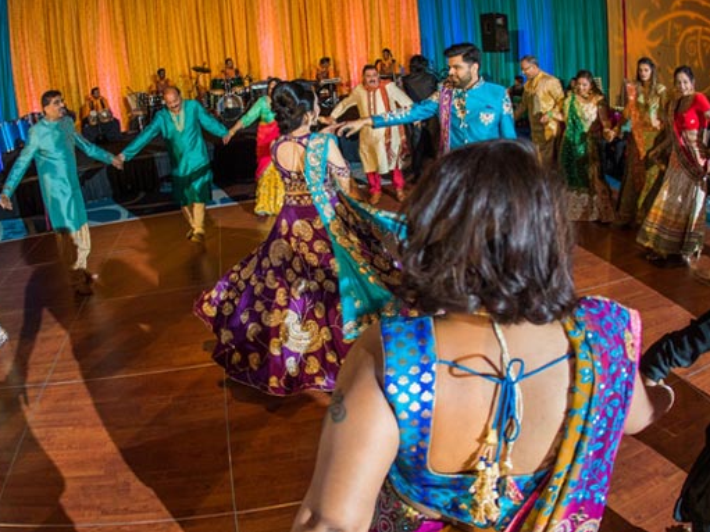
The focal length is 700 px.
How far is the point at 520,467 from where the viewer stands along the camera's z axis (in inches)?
41.3

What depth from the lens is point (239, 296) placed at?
3.74 metres

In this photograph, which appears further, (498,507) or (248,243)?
(248,243)

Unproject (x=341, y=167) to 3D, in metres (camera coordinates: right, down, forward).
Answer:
(-0.07, -0.47, 3.34)

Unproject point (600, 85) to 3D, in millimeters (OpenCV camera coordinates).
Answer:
(2978, -2192, 8487)

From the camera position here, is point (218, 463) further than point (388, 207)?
No

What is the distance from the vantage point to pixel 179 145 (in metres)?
6.47

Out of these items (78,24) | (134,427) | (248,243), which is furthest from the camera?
(78,24)

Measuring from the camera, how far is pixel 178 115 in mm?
6379

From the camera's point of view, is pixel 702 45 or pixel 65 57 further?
pixel 65 57

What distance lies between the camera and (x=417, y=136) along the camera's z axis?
8431mm

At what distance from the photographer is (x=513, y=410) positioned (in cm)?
99

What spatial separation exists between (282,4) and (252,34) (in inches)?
30.3

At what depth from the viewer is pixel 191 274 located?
18.4ft

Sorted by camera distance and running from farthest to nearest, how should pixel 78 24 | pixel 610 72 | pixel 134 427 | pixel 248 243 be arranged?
1. pixel 78 24
2. pixel 610 72
3. pixel 248 243
4. pixel 134 427

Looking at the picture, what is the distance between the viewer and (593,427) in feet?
3.26

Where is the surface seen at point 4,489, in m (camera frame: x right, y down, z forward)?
(-1.57, 1.00, 3.16)

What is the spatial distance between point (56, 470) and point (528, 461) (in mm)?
2816

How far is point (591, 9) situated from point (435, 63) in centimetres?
356

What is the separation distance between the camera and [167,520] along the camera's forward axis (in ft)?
9.33

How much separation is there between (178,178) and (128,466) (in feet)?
12.3

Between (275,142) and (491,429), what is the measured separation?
2822 mm

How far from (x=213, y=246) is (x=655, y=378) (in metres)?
5.19
